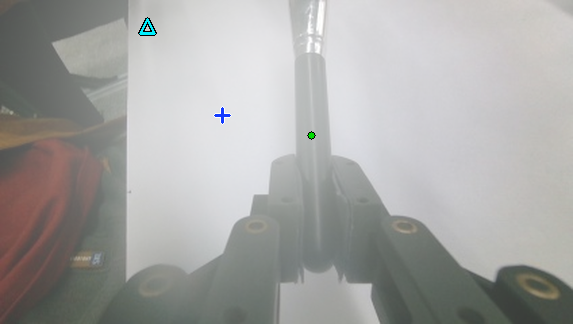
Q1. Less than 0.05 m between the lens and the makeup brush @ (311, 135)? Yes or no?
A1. No

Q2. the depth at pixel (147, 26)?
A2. 0.263 m

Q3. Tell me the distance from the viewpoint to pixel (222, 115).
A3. 0.195 m

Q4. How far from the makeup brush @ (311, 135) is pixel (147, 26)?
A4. 0.246 m

